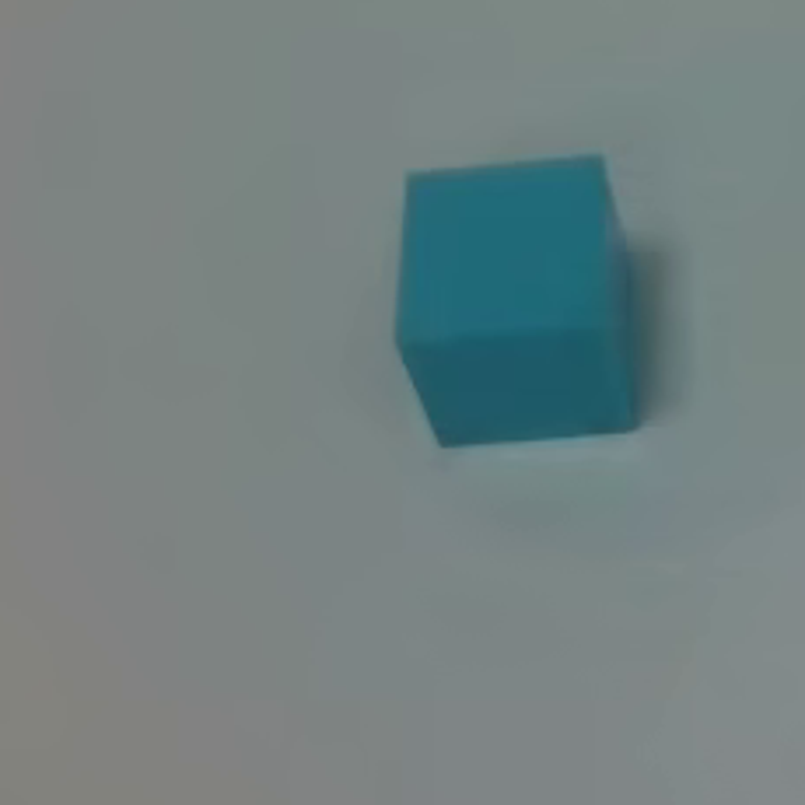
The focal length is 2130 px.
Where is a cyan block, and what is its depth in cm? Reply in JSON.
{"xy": [512, 316], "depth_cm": 38.9}
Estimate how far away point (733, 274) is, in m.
0.43
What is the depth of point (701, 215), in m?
0.45
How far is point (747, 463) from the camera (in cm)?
40.7
